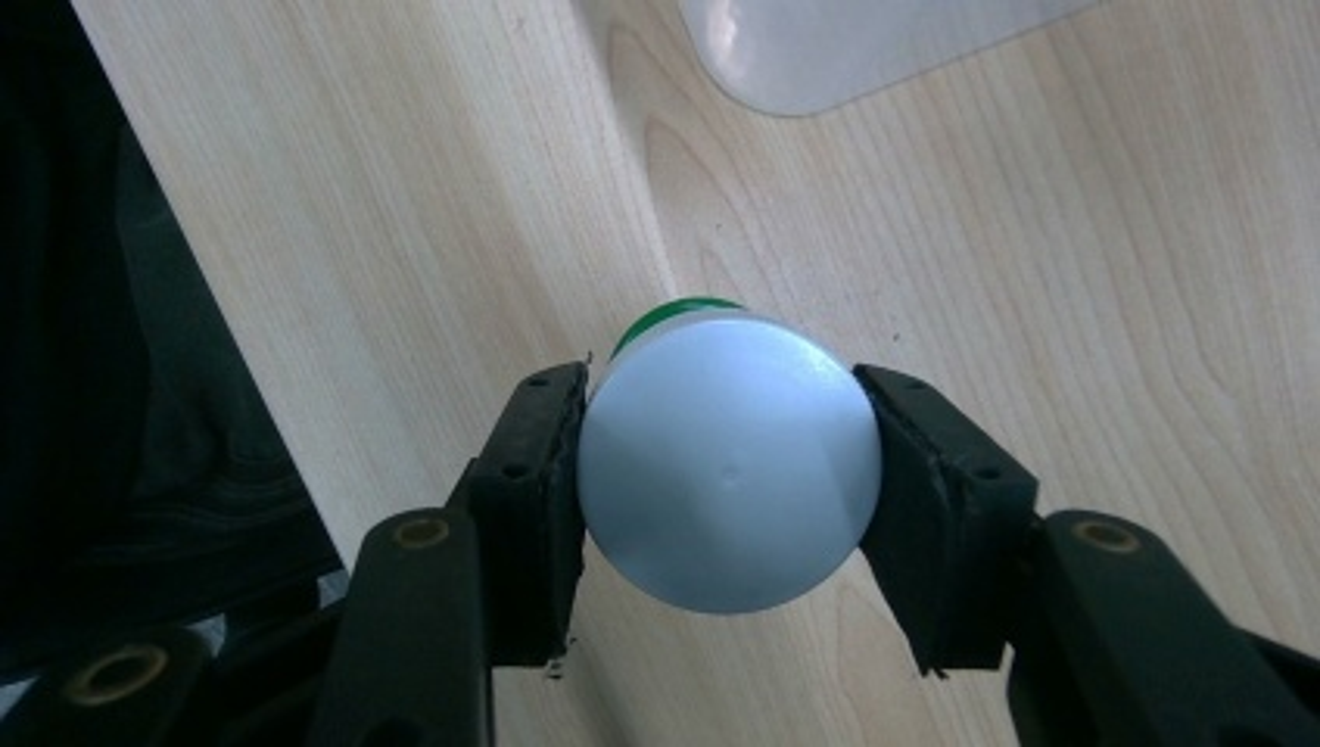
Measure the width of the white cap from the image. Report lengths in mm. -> 38 millimetres
